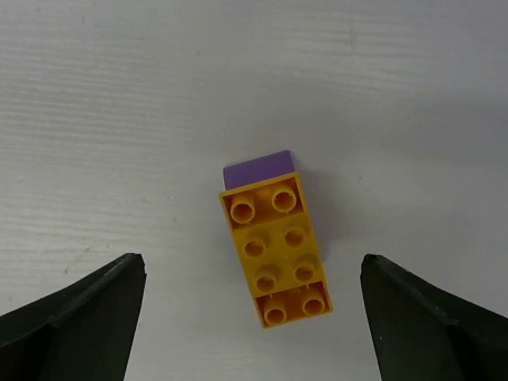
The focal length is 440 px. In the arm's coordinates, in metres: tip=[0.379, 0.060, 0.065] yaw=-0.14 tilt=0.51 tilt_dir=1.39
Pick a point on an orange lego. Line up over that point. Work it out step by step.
Orange lego: pixel (276, 254)
Spot straight below the gripper: (249, 235)
Offset right in the picture ≈ 0.010 m
Offset up in the picture ≈ -0.010 m
Picture right, in the arm's axes = (cos(yaw), sin(yaw)) = (cos(-0.14), sin(-0.14)) = (0.990, -0.140)
Picture up, in the arm's axes = (-sin(yaw), cos(yaw)) = (0.140, 0.990)
Move = offset right × picture right + offset up × picture up = 0.010 × (0.990, -0.140) + (-0.010) × (0.140, 0.990) = (0.009, -0.011) m
Goal = tip + move = (0.379, 0.060) + (0.009, -0.011) = (0.388, 0.049) m
Length of the move = √(0.009² + (-0.011)²) = 0.014 m
Lined up already (within 0.02 m)? 0.014 < 0.02, so yes
